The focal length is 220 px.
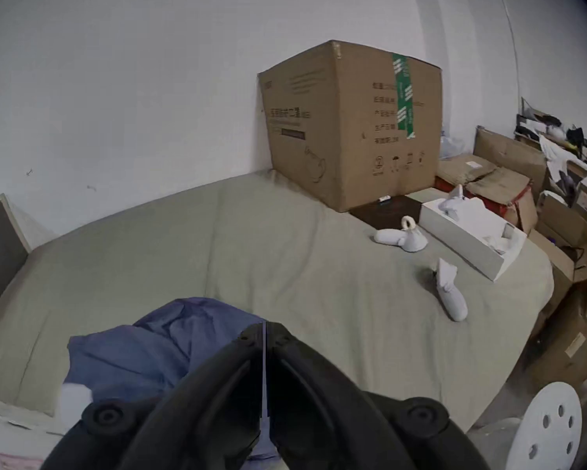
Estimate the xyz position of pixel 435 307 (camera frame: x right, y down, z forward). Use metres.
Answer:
(0.270, 0.133, 0.354)

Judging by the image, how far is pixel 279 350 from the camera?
0.082 meters

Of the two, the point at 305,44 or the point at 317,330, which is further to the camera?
the point at 305,44

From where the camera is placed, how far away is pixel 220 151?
3.217ft

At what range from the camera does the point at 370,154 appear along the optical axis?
61.5 centimetres

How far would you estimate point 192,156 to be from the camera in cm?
92.8

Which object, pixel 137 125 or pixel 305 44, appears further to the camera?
pixel 305 44

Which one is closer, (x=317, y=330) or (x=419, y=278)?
(x=317, y=330)

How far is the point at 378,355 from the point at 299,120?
0.719 metres

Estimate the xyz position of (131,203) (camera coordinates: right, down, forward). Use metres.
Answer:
(-0.779, -0.155, 0.878)

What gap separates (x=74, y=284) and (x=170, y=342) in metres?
0.476

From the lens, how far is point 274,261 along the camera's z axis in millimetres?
495

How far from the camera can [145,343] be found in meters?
0.264

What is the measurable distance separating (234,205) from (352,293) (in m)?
0.524

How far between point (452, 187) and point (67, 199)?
5.788ft

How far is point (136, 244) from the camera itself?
59.1 centimetres

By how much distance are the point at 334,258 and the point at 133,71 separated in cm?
107.9

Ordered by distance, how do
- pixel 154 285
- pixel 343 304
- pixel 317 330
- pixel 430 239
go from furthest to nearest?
pixel 430 239 → pixel 154 285 → pixel 343 304 → pixel 317 330

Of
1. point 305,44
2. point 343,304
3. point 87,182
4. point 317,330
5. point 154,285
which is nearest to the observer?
point 317,330

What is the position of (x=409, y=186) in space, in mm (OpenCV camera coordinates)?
(440, -177, 761)

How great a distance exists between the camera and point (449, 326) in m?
0.314

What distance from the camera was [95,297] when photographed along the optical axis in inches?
15.40

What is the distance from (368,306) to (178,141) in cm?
98.6
